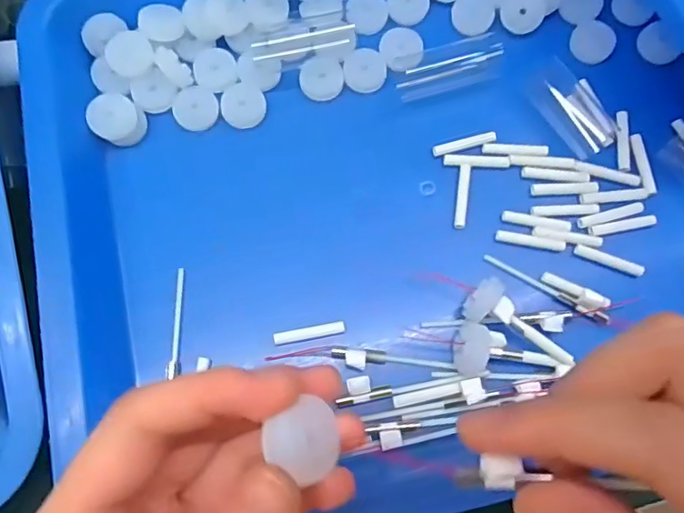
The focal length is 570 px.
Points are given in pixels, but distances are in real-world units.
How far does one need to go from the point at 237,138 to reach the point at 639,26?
0.208 metres

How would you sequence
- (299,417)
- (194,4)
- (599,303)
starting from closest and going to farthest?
(299,417), (599,303), (194,4)

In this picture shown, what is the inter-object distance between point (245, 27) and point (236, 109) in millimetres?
41

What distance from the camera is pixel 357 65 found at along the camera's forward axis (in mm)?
276

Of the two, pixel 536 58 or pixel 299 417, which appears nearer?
pixel 299 417

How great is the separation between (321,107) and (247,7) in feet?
0.192

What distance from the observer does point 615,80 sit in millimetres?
282

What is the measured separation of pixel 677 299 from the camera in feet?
0.825

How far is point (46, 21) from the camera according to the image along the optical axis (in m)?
0.255

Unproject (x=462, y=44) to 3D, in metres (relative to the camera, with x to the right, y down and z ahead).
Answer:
(0.060, -0.106, 0.286)

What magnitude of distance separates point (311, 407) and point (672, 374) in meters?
0.082

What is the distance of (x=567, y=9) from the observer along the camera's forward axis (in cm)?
29.0

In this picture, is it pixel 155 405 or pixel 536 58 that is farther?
pixel 536 58

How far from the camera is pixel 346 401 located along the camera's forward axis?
0.769 feet

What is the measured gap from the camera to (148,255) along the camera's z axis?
25.6 centimetres

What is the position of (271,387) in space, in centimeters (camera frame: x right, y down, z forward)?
(-1.7, 3.1, 13.4)

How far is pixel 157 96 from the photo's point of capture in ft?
0.887

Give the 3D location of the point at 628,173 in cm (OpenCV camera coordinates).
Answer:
(13.3, -3.9, 26.6)

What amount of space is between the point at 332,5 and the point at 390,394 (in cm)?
18.8

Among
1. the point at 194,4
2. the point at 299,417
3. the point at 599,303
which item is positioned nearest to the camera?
the point at 299,417

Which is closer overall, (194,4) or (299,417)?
(299,417)

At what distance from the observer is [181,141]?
10.64 inches

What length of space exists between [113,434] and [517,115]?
8.70 inches
